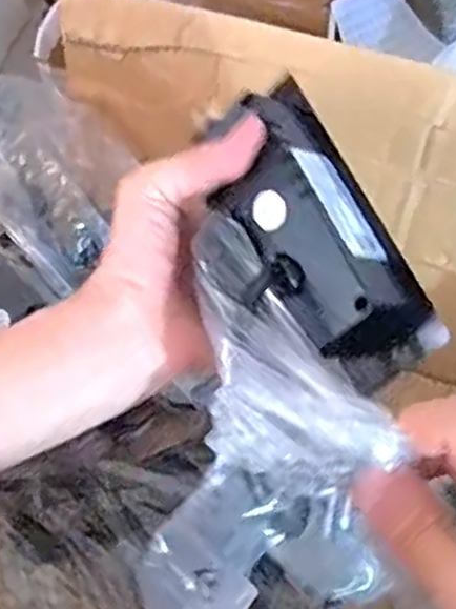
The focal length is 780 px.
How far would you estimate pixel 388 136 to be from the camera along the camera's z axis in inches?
21.17

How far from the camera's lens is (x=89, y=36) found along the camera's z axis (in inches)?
22.14

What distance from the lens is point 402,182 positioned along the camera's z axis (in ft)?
1.80

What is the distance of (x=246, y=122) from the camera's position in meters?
0.36

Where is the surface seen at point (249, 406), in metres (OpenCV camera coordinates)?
(0.008, 0.038, 0.297)

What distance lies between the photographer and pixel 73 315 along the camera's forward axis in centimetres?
35.2

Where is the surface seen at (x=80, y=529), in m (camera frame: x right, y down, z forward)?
(-0.090, 0.136, 0.481)

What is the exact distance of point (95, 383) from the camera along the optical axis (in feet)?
1.15

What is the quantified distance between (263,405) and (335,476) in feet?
0.12

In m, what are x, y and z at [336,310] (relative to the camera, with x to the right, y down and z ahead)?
(0.046, 0.002, 0.326)

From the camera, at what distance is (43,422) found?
0.35 m

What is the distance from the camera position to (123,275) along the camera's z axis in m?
0.35

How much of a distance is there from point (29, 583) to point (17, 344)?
18.7 centimetres

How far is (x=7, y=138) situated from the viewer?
0.53m

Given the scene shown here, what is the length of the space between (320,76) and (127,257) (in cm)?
25.5

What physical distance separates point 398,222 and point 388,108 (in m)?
0.08

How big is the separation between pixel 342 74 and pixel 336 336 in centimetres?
27.0
